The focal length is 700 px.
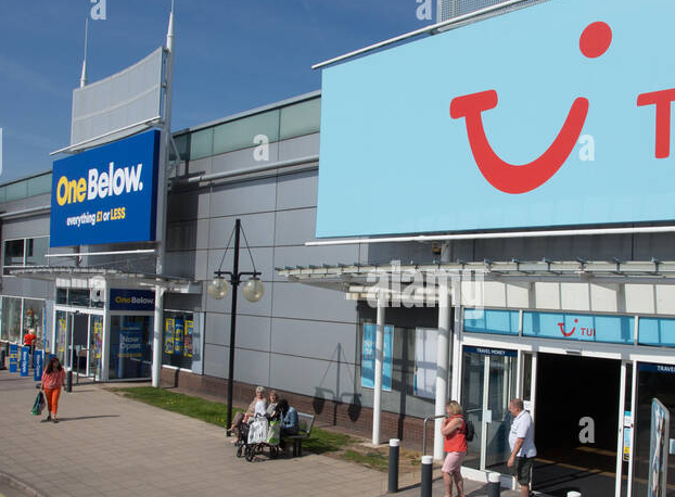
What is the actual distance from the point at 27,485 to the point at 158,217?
40.9 ft

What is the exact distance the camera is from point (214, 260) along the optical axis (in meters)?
21.7

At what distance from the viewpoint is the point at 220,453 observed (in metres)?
14.2

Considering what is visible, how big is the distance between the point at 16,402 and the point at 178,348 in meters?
4.79

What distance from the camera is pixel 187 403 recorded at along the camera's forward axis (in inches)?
800

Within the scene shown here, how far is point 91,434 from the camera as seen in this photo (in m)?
16.0

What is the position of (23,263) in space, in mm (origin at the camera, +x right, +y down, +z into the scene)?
(-14791, 917, 35909)

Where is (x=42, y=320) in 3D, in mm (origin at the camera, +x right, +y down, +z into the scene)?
(-12505, 3271, 31899)

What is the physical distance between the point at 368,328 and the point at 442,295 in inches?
155

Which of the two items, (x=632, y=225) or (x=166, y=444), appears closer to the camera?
(x=632, y=225)

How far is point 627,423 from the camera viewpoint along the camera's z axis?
9538 mm

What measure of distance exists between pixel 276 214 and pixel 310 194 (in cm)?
159

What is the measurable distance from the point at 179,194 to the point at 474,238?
1326 cm

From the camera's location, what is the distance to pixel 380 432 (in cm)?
1529

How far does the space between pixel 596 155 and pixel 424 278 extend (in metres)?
3.87

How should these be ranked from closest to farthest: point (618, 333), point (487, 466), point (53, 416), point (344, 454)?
point (618, 333) → point (487, 466) → point (344, 454) → point (53, 416)

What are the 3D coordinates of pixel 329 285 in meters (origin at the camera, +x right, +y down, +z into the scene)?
(-0.14, 0.88, 15.99)

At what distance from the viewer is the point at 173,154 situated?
24293 mm

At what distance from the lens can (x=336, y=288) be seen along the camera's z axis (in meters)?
16.4

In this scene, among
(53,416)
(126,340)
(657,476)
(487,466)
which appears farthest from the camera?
(126,340)

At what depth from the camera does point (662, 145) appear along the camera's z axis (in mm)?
10047

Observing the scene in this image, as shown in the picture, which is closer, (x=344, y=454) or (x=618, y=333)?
(x=618, y=333)

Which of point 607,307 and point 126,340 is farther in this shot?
point 126,340
